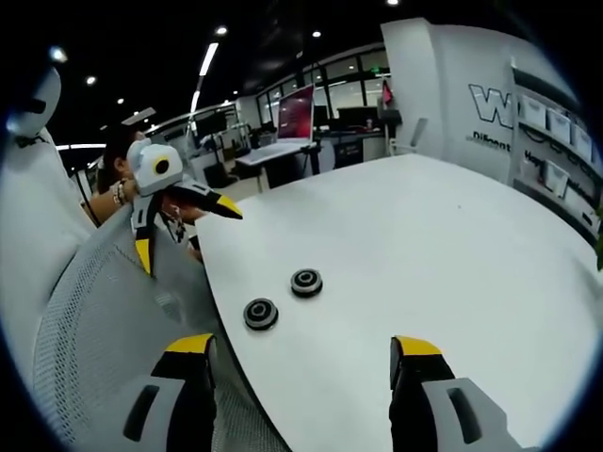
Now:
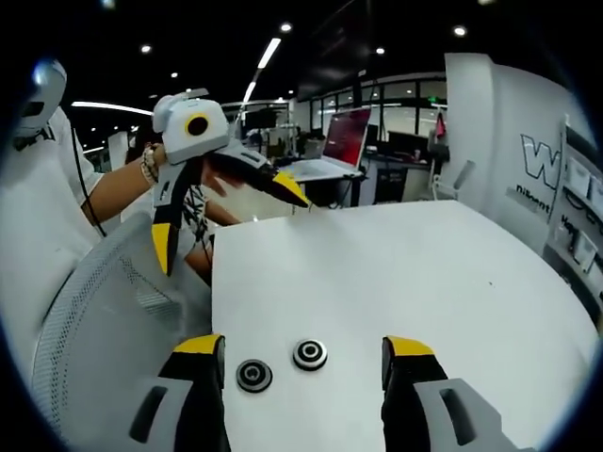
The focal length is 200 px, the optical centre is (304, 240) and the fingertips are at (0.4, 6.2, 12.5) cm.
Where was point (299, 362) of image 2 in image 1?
[297, 289]
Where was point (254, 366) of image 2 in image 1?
[260, 304]
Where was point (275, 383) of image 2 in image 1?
[281, 317]
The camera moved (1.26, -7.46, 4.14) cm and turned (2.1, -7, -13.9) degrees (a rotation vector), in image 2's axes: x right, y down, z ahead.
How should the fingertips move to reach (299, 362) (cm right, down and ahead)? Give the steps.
In image 1: (297, 289)
Lens distortion: too large to triangulate
Estimated depth ≈ 21.2 cm
Right of the camera ≈ -0.6 cm
Down from the camera ≈ 14.9 cm
From the fingertips = (right, down, depth) - fingertips = (-0.6, 14.9, 21.2) - (0.4, 6.2, 12.5) = (-1.0, 8.7, 8.7) cm
Between the fingers? no
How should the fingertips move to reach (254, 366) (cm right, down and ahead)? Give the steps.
In image 1: (260, 304)
Lens distortion: too large to triangulate
Estimated depth ≈ 20.1 cm
Right of the camera ≈ -5.9 cm
Down from the camera ≈ 15.3 cm
From the fingertips = (right, down, depth) - fingertips = (-5.9, 15.3, 20.1) - (0.4, 6.2, 12.5) = (-6.3, 9.1, 7.6) cm
Between the fingers? no
